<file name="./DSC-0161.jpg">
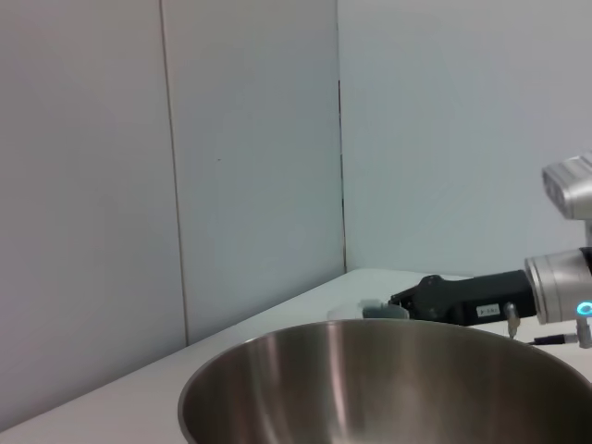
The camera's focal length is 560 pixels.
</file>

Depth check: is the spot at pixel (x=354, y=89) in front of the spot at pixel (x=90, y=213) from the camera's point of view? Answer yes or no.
no
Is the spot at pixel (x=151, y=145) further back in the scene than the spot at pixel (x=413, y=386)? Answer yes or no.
yes
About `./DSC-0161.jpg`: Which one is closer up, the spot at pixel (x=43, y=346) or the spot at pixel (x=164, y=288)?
the spot at pixel (x=43, y=346)
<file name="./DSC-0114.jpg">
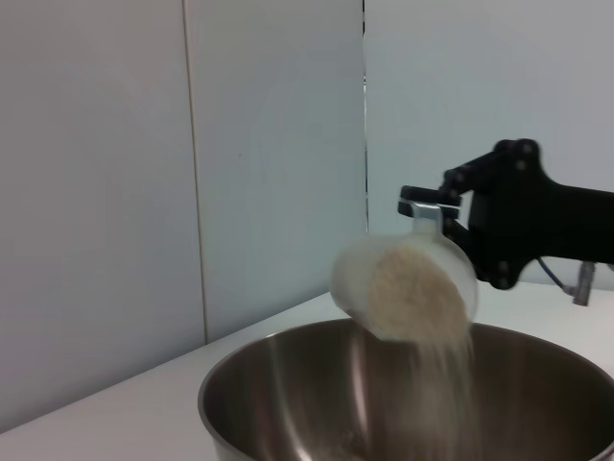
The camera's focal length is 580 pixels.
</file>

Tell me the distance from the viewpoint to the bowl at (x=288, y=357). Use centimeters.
~38 cm
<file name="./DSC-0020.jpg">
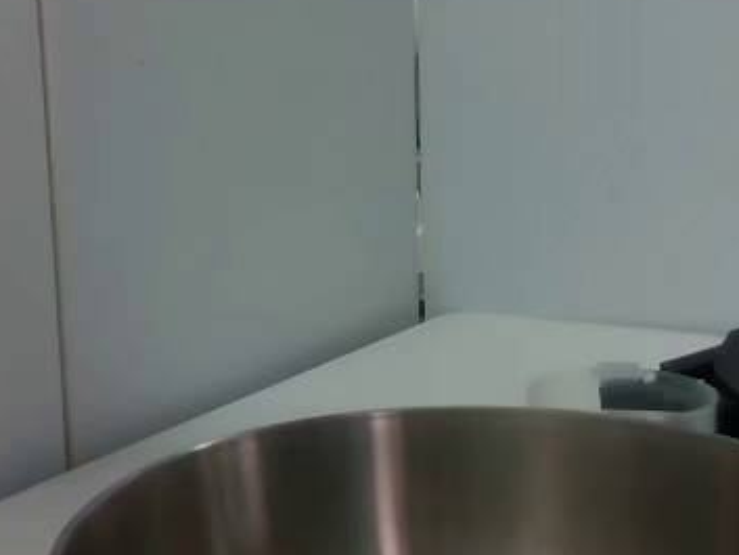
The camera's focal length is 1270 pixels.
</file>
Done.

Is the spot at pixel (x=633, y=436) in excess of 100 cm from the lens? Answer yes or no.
no
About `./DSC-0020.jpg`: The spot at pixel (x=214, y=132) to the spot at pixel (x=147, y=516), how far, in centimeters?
~42 cm
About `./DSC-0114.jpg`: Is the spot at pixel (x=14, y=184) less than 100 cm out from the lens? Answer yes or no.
yes
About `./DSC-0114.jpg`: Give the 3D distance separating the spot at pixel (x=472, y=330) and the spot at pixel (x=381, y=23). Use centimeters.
~65 cm
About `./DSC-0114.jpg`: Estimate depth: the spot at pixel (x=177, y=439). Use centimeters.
~44 cm
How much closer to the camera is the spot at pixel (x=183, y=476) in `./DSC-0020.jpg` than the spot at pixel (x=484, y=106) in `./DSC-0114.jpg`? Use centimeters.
47 cm
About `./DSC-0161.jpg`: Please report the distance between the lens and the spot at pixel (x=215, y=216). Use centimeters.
~68 cm
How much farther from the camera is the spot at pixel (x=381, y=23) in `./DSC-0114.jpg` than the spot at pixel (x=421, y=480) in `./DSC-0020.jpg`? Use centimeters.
49 cm
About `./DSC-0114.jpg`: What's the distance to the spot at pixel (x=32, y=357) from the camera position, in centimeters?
~49 cm
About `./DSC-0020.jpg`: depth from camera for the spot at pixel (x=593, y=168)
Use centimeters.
~91 cm
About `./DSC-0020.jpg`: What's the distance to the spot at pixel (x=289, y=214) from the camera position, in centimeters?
~82 cm
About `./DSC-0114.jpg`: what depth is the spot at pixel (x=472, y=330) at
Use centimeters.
~38 cm
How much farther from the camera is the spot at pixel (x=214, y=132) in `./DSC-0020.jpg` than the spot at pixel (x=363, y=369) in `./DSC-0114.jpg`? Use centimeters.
35 cm
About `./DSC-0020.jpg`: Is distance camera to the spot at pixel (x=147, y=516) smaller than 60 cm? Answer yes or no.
yes
